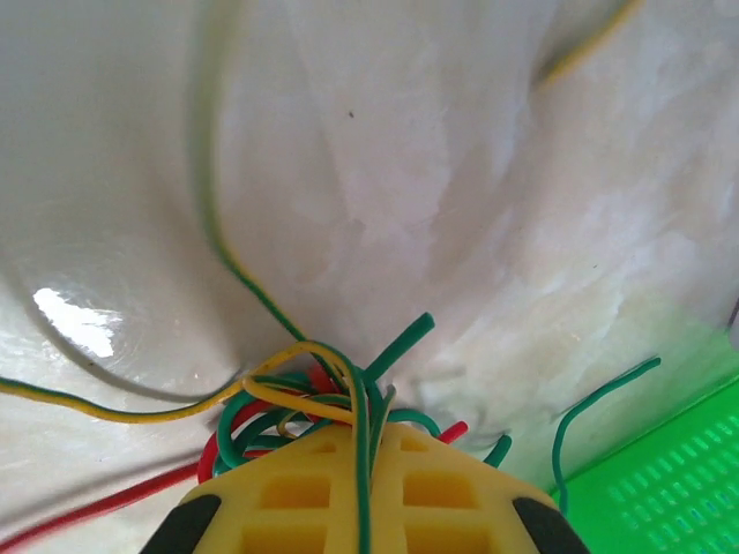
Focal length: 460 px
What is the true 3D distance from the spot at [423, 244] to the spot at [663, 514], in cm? About 21.9 cm
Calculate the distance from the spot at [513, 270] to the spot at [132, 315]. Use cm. About 7.7 cm
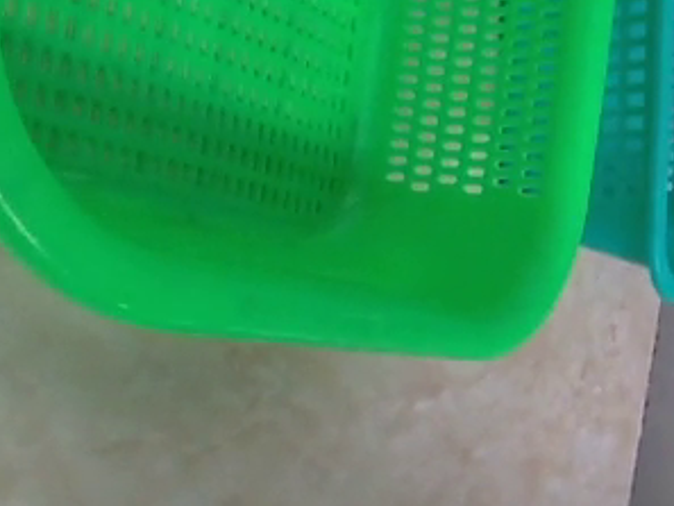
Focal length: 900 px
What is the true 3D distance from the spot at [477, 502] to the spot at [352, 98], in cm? About 24.4 cm
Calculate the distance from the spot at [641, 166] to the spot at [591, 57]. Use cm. About 7.7 cm
